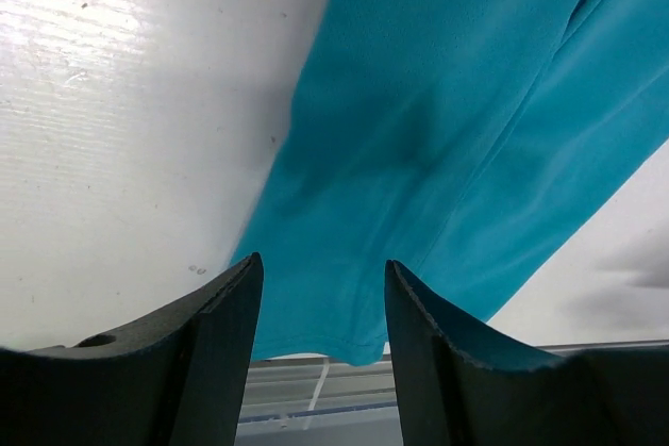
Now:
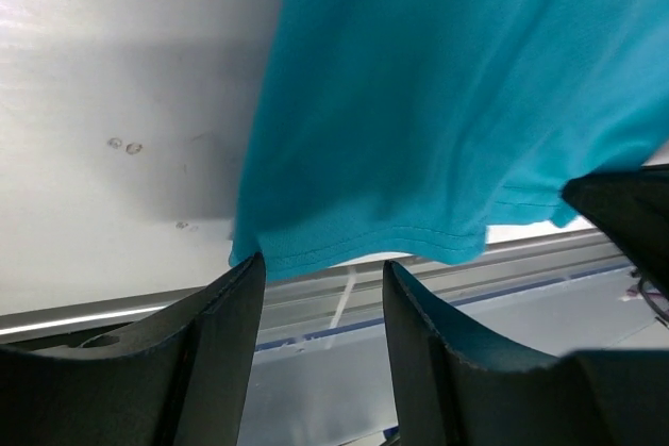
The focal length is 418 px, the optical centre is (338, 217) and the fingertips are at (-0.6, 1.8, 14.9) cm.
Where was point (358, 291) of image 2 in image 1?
[331, 378]
